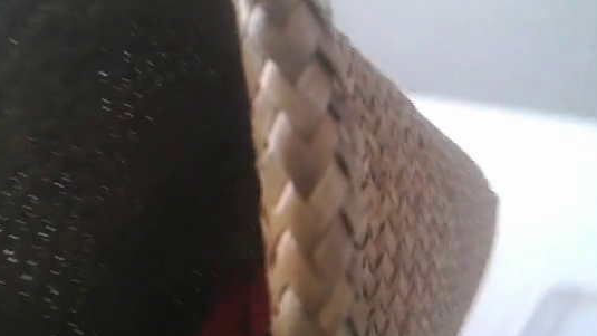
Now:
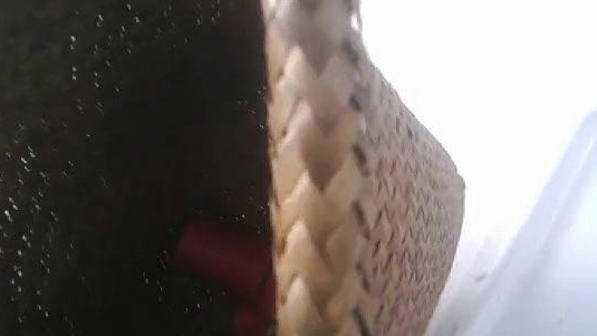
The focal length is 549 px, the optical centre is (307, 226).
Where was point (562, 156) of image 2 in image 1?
[534, 309]
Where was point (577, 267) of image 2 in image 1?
out of view
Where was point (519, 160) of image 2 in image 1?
[495, 310]
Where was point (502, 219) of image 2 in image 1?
out of view
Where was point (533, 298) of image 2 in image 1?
out of view
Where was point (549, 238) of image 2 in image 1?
out of view
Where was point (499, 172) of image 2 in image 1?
[477, 320]
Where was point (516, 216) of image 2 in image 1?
out of view
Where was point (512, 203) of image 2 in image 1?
out of view
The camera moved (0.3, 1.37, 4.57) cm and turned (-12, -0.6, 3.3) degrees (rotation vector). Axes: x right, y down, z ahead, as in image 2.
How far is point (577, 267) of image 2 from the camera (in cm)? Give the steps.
In image 1: out of view, so can't triangulate
Estimated depth ≈ 36.6 cm
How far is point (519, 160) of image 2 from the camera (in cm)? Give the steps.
In image 1: (495, 310)
Lens distortion: small
Corrected for the turn = (495, 310) rotated by (12, 0.6, -3.3) degrees = (501, 183)
Parallax in y = 183 - 160 = 23 px
Pixels from centre = 183 - 226 = -43 px
Depth = (focal length × move down - pixels from centre × move ahead) / parallax = (549 × 1.37 - (-43) × 4.57) / 23 = (752.13 - (-196.51)) / 23 = 948.64 / 23 = 41.2 cm
